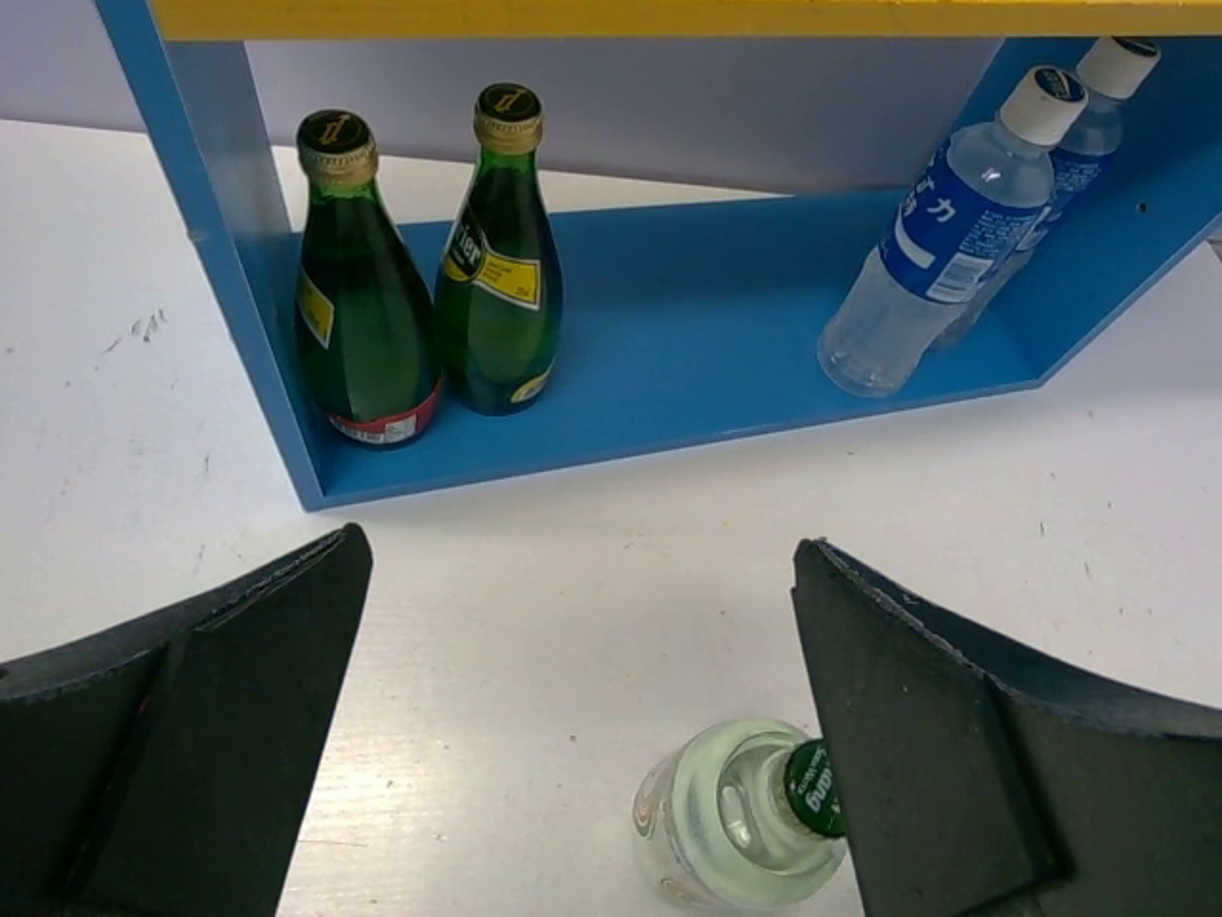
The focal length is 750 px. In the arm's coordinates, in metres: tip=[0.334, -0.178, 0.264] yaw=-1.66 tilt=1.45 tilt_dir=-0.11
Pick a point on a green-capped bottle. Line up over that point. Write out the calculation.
Green-capped bottle: pixel (499, 291)
Going straight down, the gripper lands at: (495, 776)
Gap right in the picture ~ -0.025 m
Gap up in the picture ~ 0.198 m
Picture right, in the arm's axes = (cos(yaw), sin(yaw)) = (cos(-1.66), sin(-1.66)) = (-0.089, -0.996)
Picture up, in the arm's axes = (-sin(yaw), cos(yaw)) = (0.996, -0.089)
Move = gap right * picture right + gap up * picture up = -0.025 * (-0.089, -0.996) + 0.198 * (0.996, -0.089) = (0.199, 0.007) m
Goal = tip + move = (0.334, -0.178) + (0.199, 0.007) = (0.533, -0.171) m
Length of the move = sqrt(0.199**2 + 0.007**2) = 0.199 m
Lined up already (within 0.02 m)? 0.199 >= 0.02, so no
